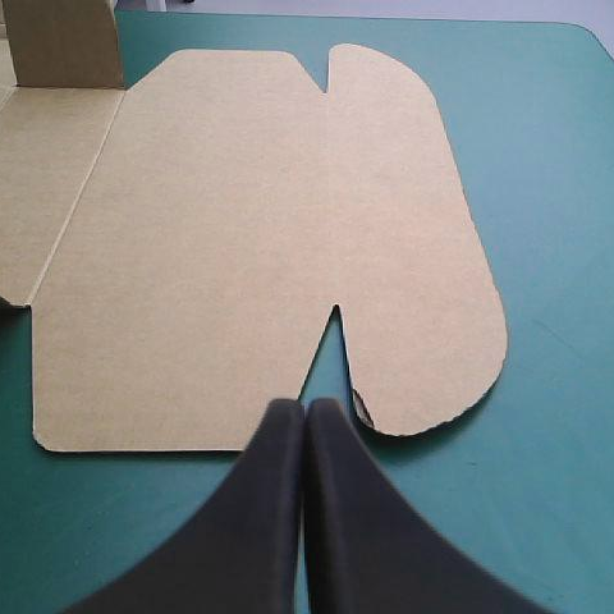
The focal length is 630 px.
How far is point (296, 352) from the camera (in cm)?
35.1
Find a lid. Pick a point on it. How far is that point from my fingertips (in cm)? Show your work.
Where the fingertips would meet: pixel (303, 443), depth ≈ 12.2 cm
Lid: pixel (274, 218), depth ≈ 43.9 cm
Forward = object depth - fingertip depth = 43.9 - 12.2 = 31.7 cm
Right of the fingertips ≈ -1.7 cm
Down from the fingertips ≈ -7.3 cm
Straight-line distance = sqrt(forward^2 + right^2 + down^2) = sqrt(31.7^2 + (-1.7)^2 + (-7.3)^2) = 32.6 cm
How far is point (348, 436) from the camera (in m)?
0.10
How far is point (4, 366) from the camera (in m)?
0.34
